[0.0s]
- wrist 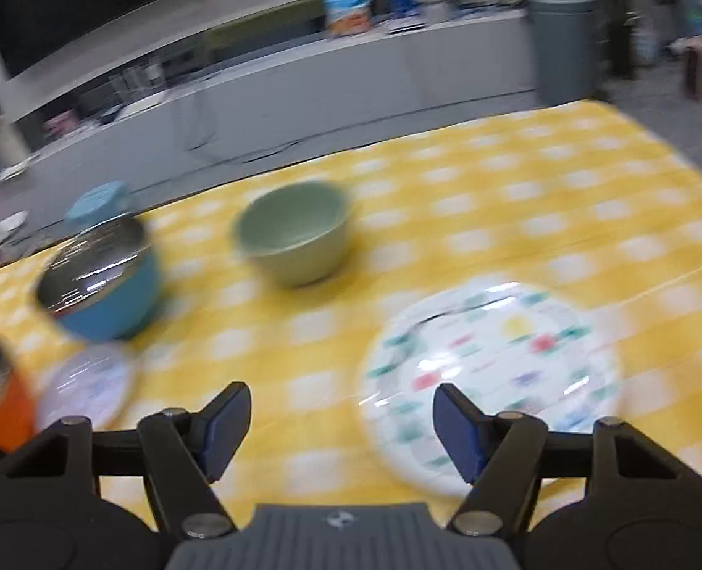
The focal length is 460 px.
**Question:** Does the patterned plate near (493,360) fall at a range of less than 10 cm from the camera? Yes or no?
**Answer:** no

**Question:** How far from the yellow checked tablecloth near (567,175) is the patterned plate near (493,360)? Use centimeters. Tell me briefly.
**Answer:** Straight line: 23.2 cm.

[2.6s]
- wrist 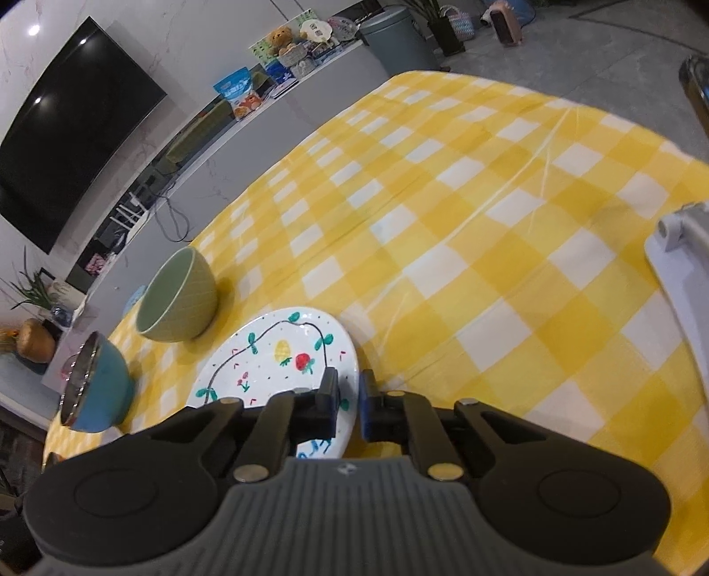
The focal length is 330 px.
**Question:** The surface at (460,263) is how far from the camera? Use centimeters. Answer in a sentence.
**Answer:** That's 18.4 cm.

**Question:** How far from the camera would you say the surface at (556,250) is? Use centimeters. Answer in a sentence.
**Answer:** The camera is 15.2 cm from the surface at (556,250).

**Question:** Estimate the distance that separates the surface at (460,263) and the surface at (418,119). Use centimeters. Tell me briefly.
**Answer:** Roughly 20.1 cm in a straight line.

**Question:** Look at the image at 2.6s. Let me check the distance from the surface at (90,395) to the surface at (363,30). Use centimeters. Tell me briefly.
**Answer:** About 153.7 cm apart.

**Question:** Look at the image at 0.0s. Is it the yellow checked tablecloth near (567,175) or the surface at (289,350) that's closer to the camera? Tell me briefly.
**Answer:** the surface at (289,350)

